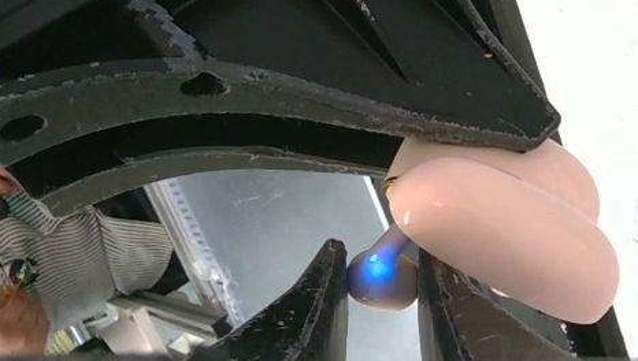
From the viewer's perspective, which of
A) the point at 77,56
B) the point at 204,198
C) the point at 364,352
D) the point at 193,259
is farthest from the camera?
the point at 193,259

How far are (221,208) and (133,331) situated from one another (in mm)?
478

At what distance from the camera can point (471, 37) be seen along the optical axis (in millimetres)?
136

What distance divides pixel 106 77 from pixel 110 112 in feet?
0.040

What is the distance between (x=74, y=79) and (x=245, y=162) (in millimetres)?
58

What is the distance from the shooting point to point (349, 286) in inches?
5.20

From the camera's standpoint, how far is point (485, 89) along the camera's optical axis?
13.2cm

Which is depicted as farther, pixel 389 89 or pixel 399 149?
pixel 399 149

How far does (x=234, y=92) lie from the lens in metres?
0.119

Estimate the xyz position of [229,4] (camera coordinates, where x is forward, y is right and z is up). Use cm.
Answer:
(12.9, -1.9, 3.8)

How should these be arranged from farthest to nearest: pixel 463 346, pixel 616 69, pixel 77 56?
1. pixel 616 69
2. pixel 77 56
3. pixel 463 346

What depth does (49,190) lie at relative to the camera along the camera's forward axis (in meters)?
0.142

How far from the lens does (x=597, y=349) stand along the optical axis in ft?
1.105

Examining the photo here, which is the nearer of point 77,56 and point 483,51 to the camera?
point 77,56

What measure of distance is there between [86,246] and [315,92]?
0.915 meters

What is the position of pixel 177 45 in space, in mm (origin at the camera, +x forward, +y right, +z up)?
(112, -26, 25)

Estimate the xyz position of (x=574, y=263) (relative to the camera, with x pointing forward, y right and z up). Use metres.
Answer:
(0.120, 0.054, -0.018)

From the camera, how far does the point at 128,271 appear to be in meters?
0.992

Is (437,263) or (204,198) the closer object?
(437,263)

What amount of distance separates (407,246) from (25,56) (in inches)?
3.32

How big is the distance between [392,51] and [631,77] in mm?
168

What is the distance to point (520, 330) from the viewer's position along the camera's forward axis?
85 mm

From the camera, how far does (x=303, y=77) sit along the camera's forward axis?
126mm
